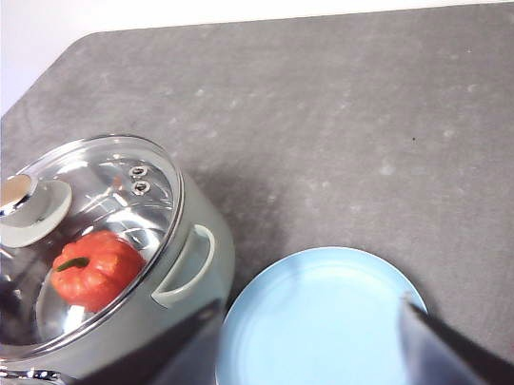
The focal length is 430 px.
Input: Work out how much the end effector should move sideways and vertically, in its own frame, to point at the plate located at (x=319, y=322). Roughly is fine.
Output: right by 0.01 m, down by 0.17 m
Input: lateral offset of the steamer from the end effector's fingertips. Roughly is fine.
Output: left by 0.10 m
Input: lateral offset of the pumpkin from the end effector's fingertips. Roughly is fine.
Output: left by 0.20 m
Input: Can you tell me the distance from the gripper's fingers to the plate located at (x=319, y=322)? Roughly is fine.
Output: 0.29 m
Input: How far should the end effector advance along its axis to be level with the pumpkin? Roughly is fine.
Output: 0.24 m
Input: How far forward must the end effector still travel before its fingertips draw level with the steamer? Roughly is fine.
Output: 0.22 m
